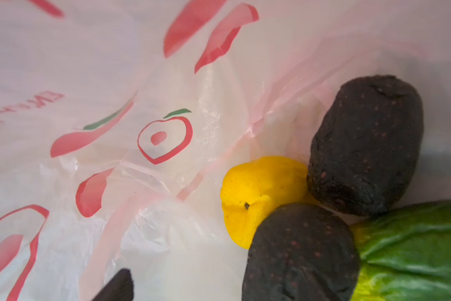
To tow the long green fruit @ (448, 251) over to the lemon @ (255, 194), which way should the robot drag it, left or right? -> left
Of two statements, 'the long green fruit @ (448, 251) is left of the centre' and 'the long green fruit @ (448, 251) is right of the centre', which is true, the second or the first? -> the second
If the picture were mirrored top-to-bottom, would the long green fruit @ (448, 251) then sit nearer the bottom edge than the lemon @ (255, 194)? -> no
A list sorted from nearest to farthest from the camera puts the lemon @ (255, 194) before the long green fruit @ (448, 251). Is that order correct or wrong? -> wrong
